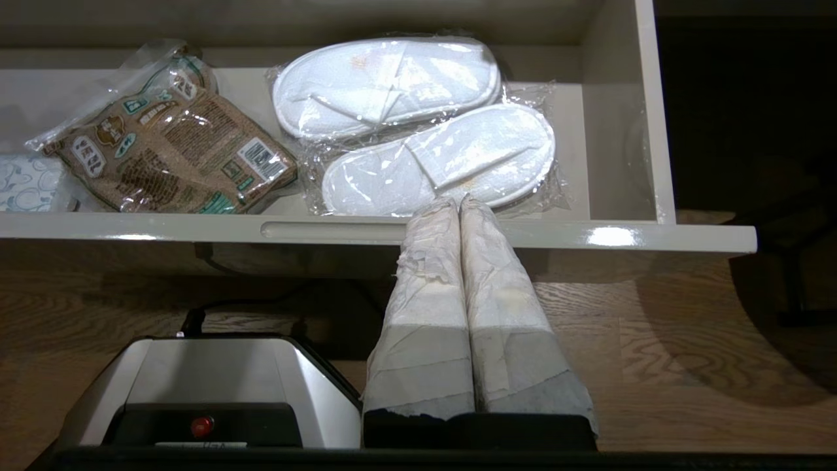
Which horizontal direction does the slipper take toward the brown packet in this image, right or left? Answer in JSON.
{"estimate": "left"}
Assess: is the slipper too wide for a finger spread of 5 cm? Answer in JSON.
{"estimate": true}
